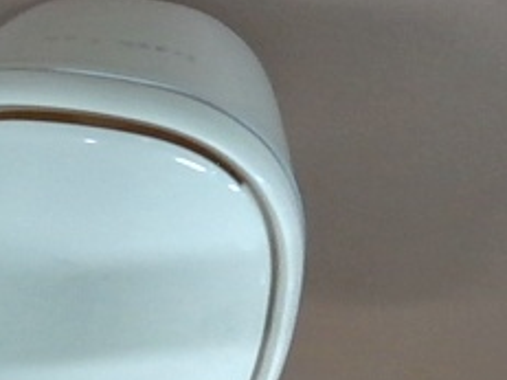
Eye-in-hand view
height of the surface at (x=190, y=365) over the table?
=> 13.4cm
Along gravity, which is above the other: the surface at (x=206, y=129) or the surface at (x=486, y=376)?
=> the surface at (x=206, y=129)
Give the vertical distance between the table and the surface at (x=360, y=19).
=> 0.0cm
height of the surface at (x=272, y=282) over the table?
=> 13.2cm
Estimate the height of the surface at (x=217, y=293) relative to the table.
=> 13.3cm
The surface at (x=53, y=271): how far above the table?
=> 13.4cm
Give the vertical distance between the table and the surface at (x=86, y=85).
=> 12.2cm
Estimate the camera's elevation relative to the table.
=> 34.2cm
